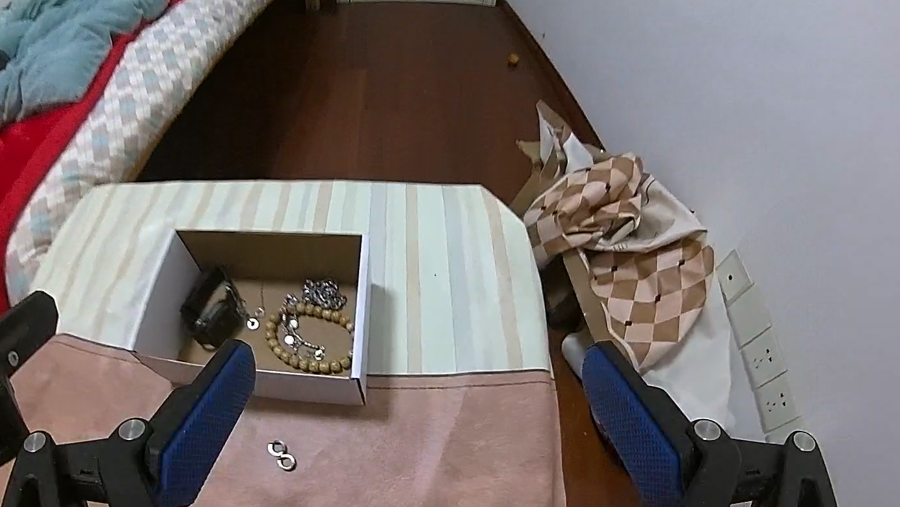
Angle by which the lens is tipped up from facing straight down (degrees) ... 36
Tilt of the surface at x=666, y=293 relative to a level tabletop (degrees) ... 41
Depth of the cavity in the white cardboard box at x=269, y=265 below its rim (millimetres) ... 69
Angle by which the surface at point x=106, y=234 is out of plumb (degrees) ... 90
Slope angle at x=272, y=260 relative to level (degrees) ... 87
